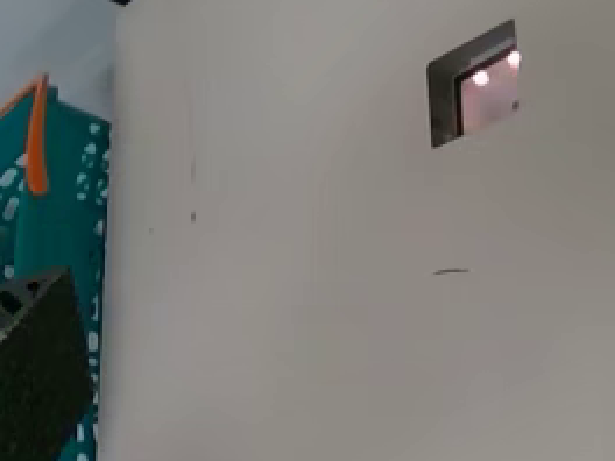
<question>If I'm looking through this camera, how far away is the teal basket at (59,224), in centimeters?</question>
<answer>Approximately 76.0 centimeters.</answer>
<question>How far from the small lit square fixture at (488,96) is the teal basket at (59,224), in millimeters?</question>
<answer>Straight line: 414 millimeters.</answer>
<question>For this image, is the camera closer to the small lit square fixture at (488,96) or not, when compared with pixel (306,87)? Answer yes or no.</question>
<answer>Yes.</answer>
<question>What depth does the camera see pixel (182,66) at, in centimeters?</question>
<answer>72.4 centimeters from the camera.</answer>
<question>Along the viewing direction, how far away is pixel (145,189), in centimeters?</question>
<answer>About 73.7 centimeters from the camera.</answer>
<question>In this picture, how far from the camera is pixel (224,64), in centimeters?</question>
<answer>Depth: 67.6 centimeters.</answer>
